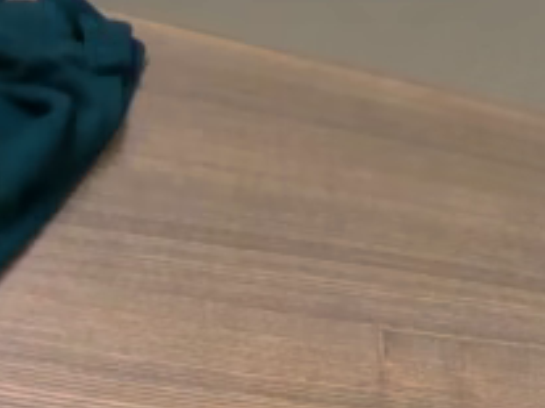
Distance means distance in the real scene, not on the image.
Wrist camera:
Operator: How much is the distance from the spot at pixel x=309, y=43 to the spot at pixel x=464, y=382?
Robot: 31.8 cm
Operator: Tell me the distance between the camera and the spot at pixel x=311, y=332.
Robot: 38.1 cm
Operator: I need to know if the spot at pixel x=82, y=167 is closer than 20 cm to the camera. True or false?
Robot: False
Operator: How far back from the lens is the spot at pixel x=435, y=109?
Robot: 59.8 cm
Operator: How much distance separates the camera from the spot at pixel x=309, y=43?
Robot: 61.6 cm
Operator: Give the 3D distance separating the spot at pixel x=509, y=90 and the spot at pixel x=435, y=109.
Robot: 6.9 cm
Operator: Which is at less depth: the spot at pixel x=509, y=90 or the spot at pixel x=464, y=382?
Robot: The spot at pixel x=464, y=382
